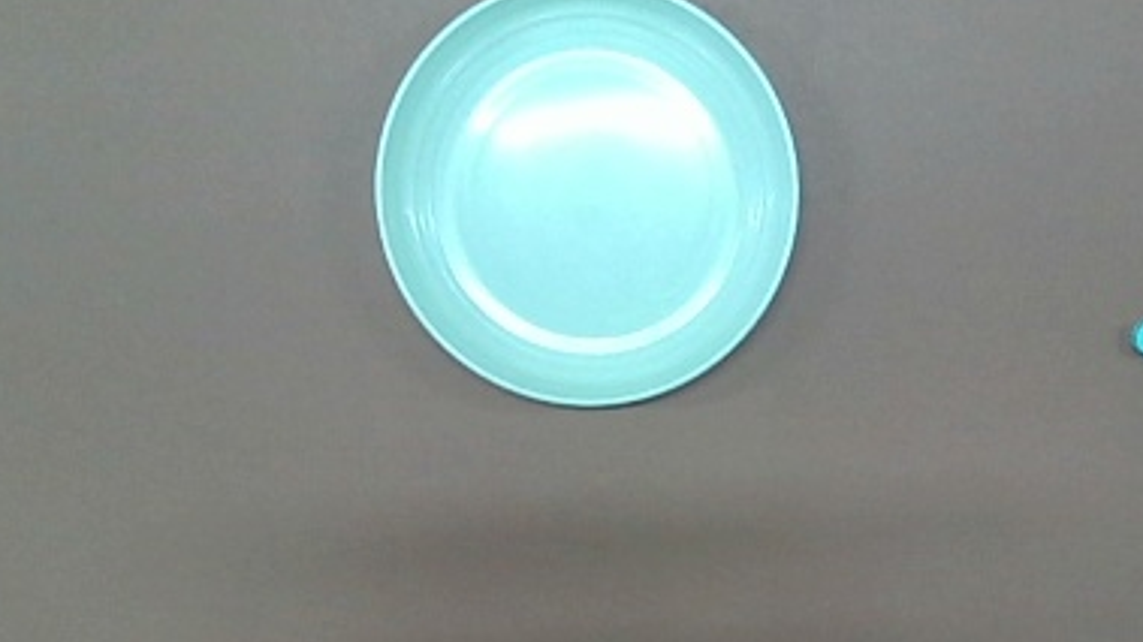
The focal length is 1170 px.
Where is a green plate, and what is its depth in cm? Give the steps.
Position in the image: (589, 185)
Edges: (378, 191), (797, 191)
Size in pixels = 797 − 378 = 419 px
True size ≈ 19.5 cm
Depth = focal length × true size / size in pixels = 1170 × 19.5 / 419 = 54.5 cm
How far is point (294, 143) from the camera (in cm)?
56.2
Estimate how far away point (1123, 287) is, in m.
0.578
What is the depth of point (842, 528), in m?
0.596
